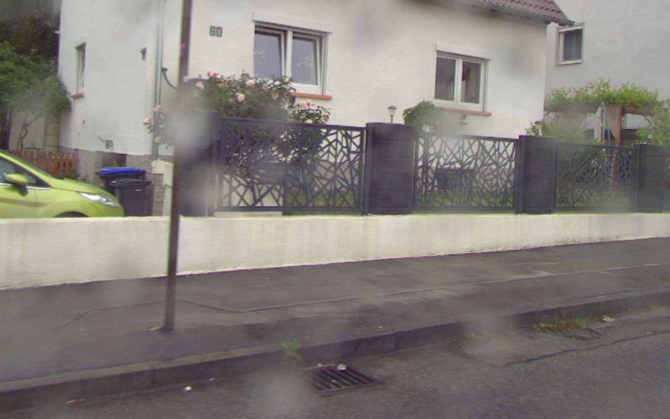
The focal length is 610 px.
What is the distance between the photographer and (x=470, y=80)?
14693 mm

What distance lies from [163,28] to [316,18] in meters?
3.10

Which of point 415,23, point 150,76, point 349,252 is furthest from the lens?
point 415,23

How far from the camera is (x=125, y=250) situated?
19.7 ft

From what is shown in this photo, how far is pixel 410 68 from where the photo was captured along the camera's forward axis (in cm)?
1305

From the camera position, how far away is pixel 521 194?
9.21 metres

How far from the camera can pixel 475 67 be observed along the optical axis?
47.2 ft

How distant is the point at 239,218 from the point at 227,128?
183 cm

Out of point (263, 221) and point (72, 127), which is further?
point (72, 127)

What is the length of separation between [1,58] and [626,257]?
16592mm

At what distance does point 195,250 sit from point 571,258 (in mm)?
5058

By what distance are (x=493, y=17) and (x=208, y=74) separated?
27.6 feet

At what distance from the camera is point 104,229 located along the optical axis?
19.2ft

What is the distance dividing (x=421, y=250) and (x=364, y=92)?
16.9 ft

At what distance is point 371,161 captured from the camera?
770cm

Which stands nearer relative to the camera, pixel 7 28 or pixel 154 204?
pixel 154 204

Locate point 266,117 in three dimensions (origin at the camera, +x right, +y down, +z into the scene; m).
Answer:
(-0.90, -1.17, 7.94)

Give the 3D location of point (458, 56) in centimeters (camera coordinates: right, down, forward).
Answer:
(279, -333, 1402)

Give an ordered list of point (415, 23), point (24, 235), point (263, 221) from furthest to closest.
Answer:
point (415, 23) → point (263, 221) → point (24, 235)

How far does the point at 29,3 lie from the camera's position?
16344 mm

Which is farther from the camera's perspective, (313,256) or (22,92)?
(22,92)

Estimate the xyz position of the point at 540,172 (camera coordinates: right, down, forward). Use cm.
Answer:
(298, -54, 930)

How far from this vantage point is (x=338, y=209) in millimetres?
8111
